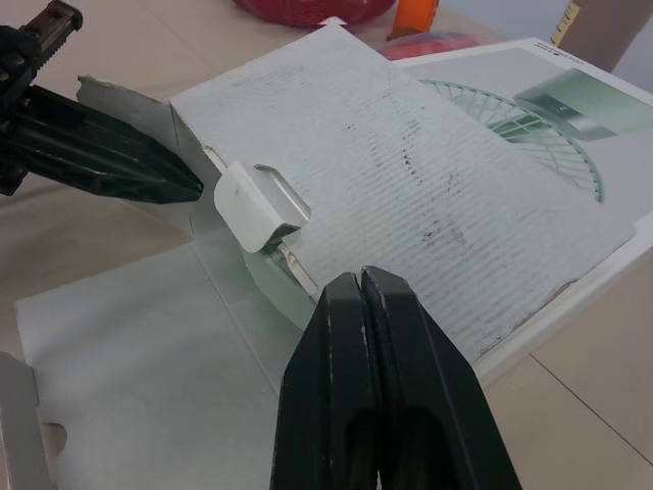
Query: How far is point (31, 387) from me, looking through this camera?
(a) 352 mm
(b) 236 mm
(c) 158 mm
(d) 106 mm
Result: (c) 158 mm
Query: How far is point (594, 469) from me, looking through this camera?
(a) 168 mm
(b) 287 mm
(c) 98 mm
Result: (a) 168 mm
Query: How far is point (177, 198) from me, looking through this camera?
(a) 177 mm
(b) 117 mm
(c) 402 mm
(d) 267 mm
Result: (a) 177 mm
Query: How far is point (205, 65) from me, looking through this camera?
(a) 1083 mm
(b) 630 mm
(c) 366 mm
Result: (c) 366 mm
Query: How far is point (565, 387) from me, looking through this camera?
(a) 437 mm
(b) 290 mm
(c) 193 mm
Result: (c) 193 mm
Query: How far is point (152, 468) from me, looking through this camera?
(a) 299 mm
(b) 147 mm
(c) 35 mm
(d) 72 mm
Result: (b) 147 mm
